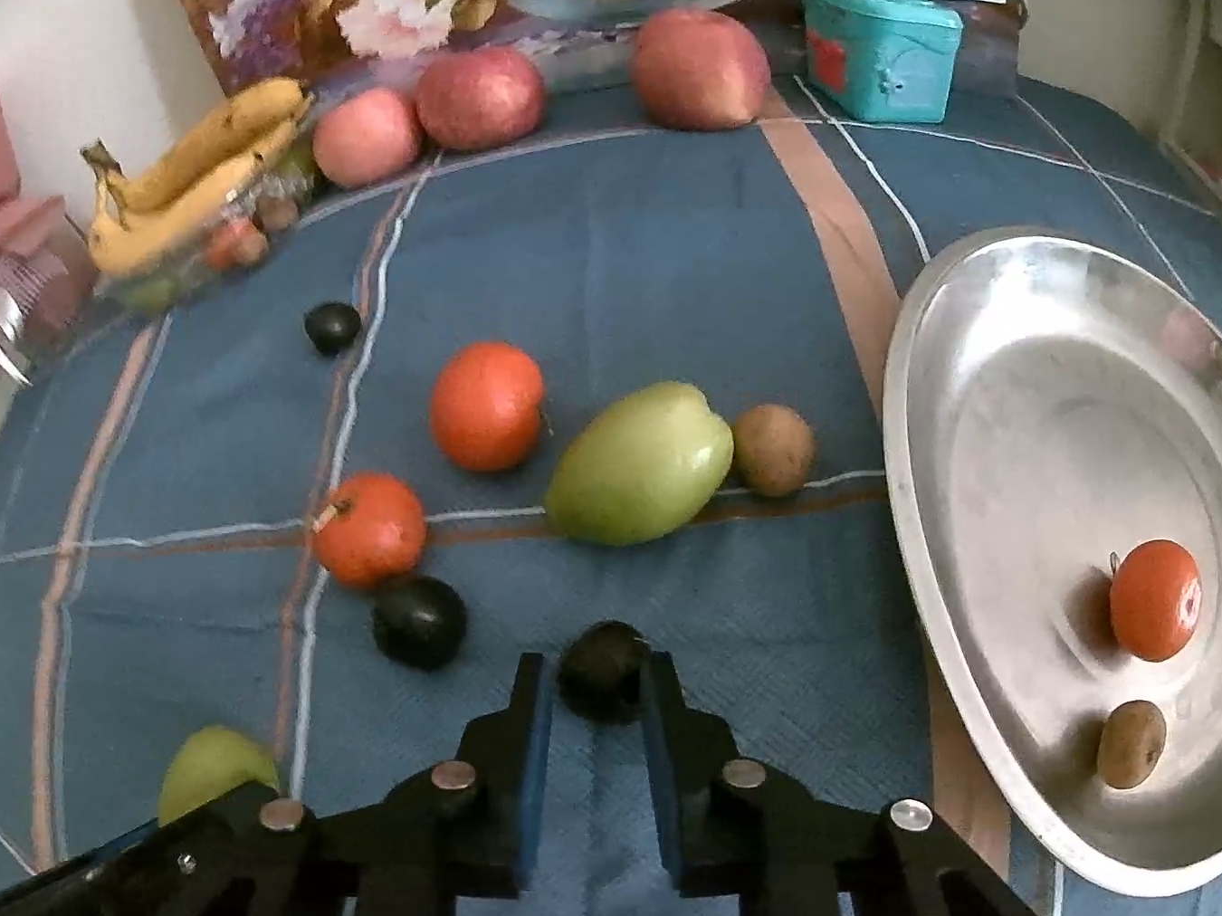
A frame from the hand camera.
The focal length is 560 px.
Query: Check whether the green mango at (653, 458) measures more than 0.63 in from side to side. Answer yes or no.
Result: yes
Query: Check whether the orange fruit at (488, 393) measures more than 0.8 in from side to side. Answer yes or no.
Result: yes
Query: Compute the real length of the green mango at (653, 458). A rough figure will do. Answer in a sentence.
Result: The estimate for the length of the green mango at (653, 458) is 2 in.
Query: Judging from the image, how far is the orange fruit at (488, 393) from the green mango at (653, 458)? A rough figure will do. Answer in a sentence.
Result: The straight-line distance between the orange fruit at (488, 393) and the green mango at (653, 458) is 2 in.
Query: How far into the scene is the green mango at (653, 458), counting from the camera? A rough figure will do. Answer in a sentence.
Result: The photo places the green mango at (653, 458) at a depth of 5 in.
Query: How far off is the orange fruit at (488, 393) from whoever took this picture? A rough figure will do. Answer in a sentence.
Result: The estimated depth of the orange fruit at (488, 393) from the camera is 6 in.
